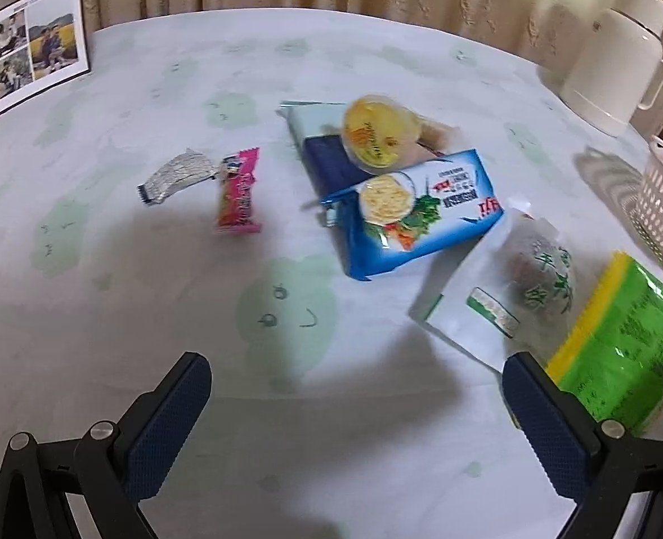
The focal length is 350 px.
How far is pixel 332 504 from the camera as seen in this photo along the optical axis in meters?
0.108

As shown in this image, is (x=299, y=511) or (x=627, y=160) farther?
(x=627, y=160)

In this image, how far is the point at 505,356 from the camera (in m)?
0.147

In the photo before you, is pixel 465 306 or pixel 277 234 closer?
pixel 465 306

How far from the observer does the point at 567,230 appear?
21.1cm

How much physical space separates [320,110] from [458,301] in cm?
16.6

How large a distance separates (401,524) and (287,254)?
13.4 centimetres

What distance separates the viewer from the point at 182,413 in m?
0.087

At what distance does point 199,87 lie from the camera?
0.274 metres

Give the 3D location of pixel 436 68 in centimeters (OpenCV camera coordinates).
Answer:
(12.5, -24.4, 35.6)

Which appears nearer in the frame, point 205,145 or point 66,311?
point 66,311

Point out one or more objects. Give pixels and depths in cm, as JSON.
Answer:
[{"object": "yellow-lidded cup", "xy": [375, 132], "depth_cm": 17.5}, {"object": "pink bar", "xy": [240, 194], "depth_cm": 17.6}, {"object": "round table", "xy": [77, 380], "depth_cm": 12.1}, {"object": "crumpled silver wrapper", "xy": [178, 173], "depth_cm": 18.3}, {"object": "blue cracker pack", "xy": [410, 210], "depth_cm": 15.9}]

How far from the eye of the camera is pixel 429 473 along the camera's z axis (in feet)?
0.385

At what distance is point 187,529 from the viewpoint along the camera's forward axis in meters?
0.095

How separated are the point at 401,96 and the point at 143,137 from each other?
233 mm

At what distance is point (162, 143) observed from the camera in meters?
0.220

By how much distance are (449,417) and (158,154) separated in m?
0.238

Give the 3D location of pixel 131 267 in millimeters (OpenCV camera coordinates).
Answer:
(-104, 0, 158)
